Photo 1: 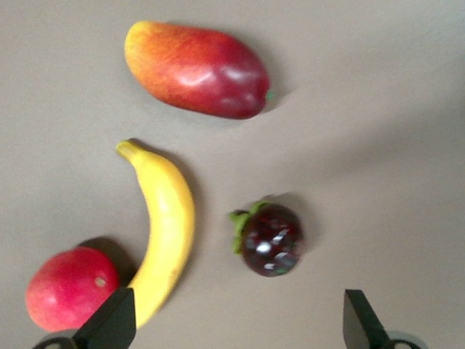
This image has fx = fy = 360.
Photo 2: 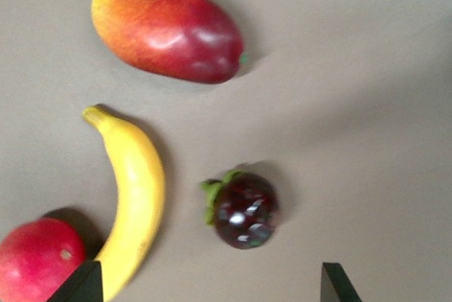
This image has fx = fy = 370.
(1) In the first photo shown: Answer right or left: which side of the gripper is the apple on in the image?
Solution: Left.
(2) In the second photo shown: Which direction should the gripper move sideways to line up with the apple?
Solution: Left.
